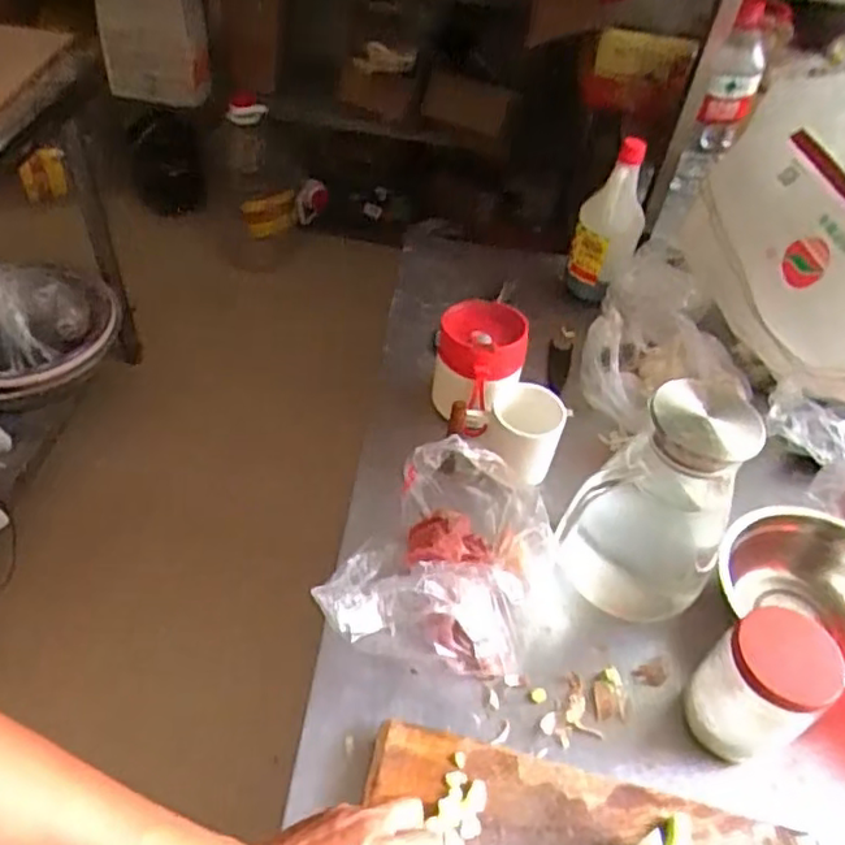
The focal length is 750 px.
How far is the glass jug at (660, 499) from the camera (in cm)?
67.0
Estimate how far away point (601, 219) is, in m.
0.993
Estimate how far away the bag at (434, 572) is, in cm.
68.5
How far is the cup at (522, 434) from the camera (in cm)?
80.9
